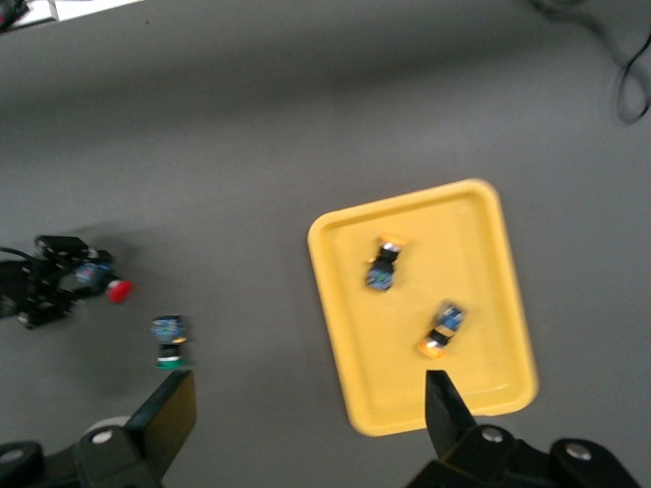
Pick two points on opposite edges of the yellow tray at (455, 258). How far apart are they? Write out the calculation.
Actual size ≈ 27.0 cm
Edges: (330, 332), (517, 289)
Apparent size = √((517 − 330)² + (332 − 289)²) = 192 px
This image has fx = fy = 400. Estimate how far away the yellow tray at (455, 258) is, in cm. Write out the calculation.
Depth = focal length × actual size ÷ apparent size = 400 × 27.0 ÷ 192 = 56.2 cm
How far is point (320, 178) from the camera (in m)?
0.580
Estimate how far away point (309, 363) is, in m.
0.602
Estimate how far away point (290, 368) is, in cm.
60.6
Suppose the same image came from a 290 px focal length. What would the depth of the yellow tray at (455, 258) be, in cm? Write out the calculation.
Depth = focal length × actual size ÷ apparent size = 290 × 27.0 ÷ 192 = 40.8 cm
